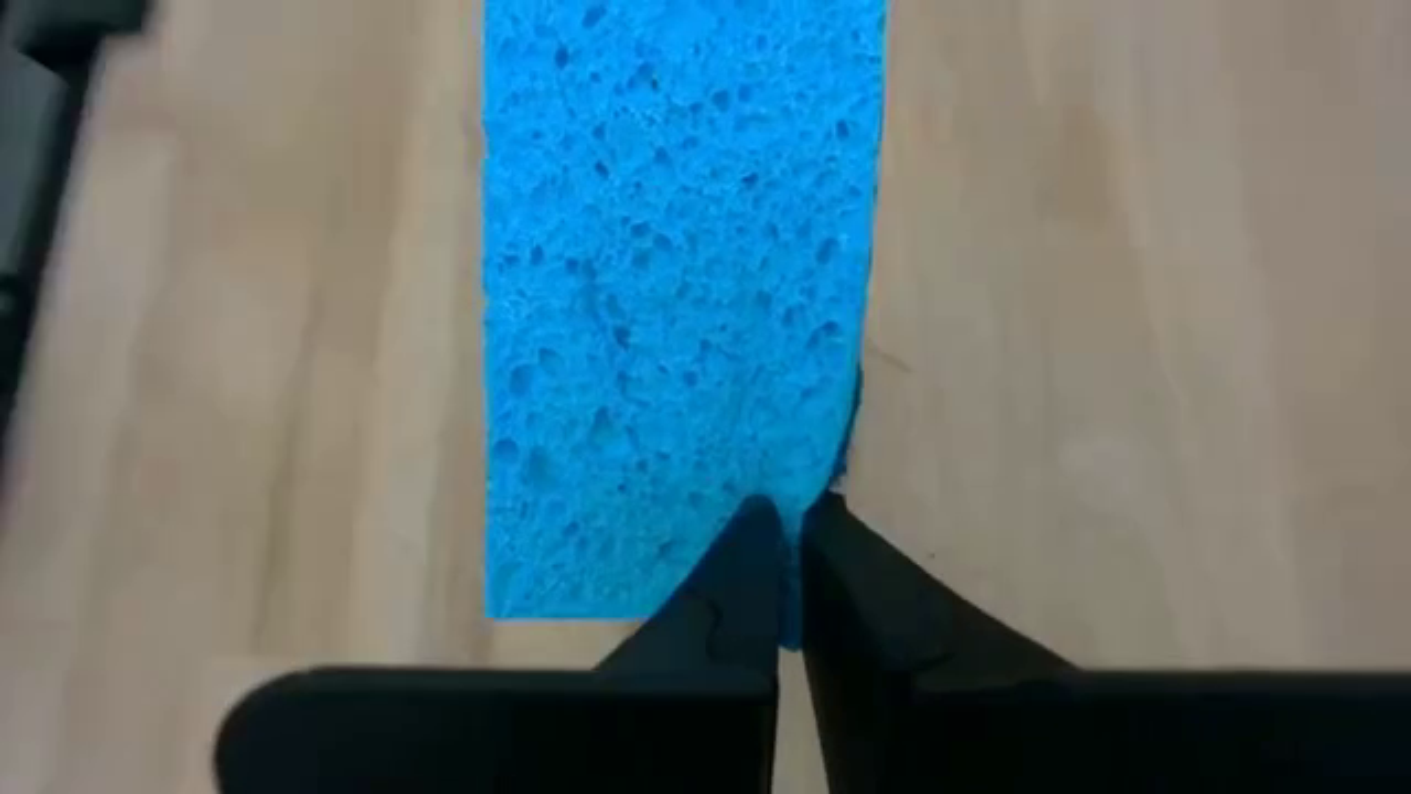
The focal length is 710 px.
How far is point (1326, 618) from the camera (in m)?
0.144
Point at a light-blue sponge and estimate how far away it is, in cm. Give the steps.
Location: (684, 111)
Opposite edges: (486, 308), (863, 308)
Size in the image = 863 - 486 = 377 px
True size ≈ 5.6 cm
Distance = focal length × true size / size in the image = 710 × 5.6 / 377 = 10.5 cm
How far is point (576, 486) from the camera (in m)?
0.108
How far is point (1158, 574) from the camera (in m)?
0.152
